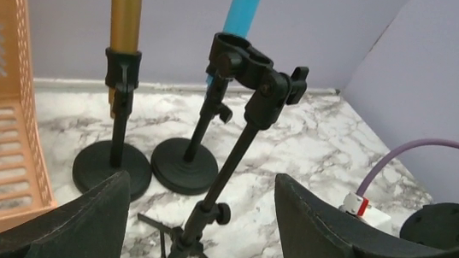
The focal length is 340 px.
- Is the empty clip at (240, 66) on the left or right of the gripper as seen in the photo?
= right
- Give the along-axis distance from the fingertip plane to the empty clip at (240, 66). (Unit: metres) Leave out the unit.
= 0.100
